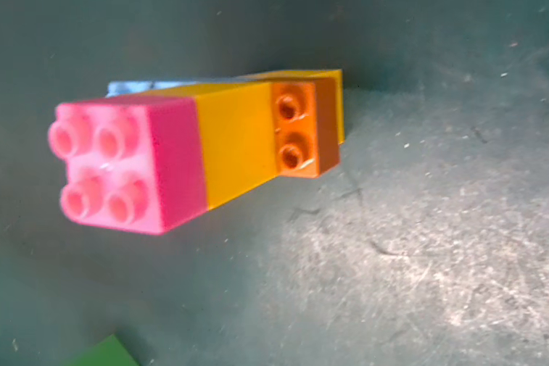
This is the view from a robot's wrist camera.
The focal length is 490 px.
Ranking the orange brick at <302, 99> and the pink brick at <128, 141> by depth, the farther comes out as the orange brick.
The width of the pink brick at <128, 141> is 1.4 in.
